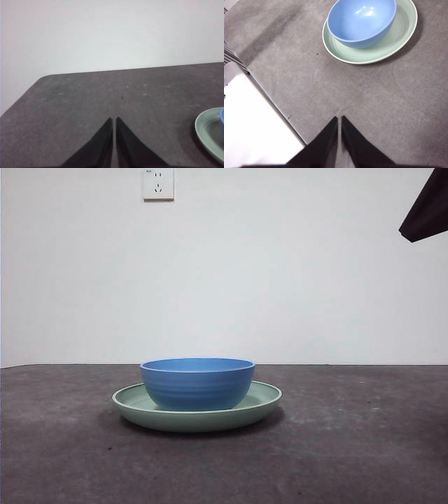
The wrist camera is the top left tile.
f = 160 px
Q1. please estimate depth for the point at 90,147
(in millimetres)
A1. 80 millimetres

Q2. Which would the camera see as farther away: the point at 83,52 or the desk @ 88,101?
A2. The point at 83,52

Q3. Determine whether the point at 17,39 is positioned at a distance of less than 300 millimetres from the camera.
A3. No

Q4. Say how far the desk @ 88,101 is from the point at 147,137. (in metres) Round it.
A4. 0.22 metres

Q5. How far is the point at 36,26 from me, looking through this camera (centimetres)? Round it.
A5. 64 centimetres

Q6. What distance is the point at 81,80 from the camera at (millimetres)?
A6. 651 millimetres

